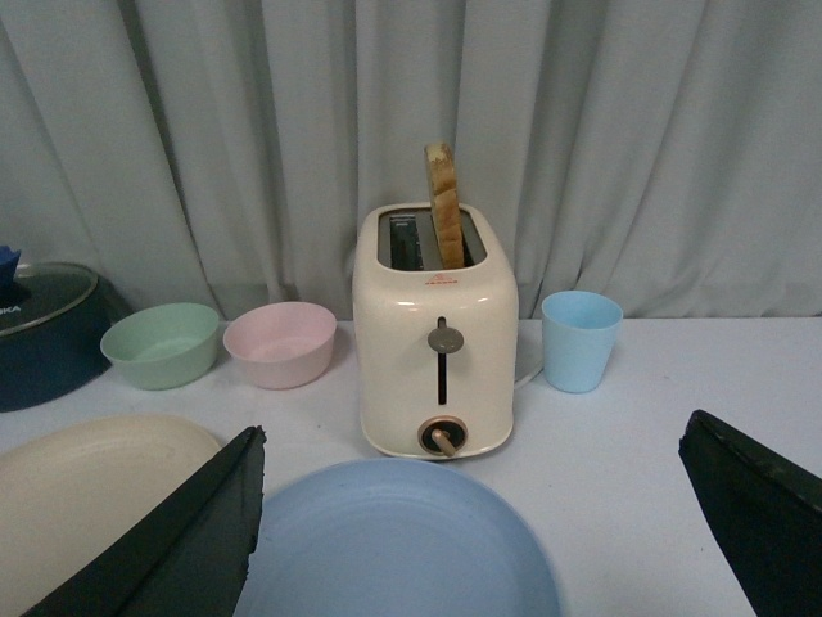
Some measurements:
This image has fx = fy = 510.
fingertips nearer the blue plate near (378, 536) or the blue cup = the blue plate
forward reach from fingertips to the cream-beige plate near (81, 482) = 21.7 cm
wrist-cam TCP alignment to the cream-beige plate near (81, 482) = left 28.3 cm and down 26.2 cm
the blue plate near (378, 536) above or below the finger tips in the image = below
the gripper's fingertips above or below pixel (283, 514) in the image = above
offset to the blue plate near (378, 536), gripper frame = left 3.3 cm, down 25.4 cm and forward 16.3 cm
